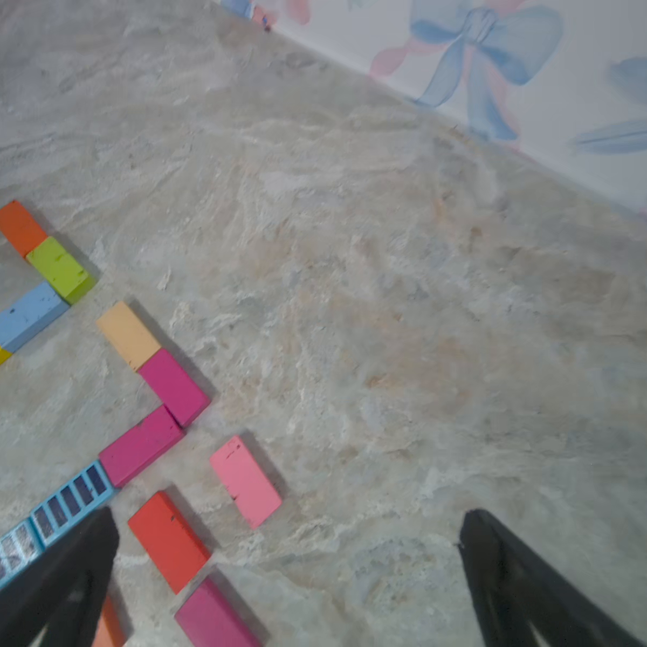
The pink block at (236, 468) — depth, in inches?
11 inches.
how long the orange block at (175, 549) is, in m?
0.06 meters.
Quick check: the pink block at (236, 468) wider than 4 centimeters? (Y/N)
N.
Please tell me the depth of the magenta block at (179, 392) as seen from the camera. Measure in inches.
12 inches.
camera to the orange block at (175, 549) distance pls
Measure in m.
0.27 meters.
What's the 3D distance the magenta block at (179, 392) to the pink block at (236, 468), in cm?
8 centimeters.
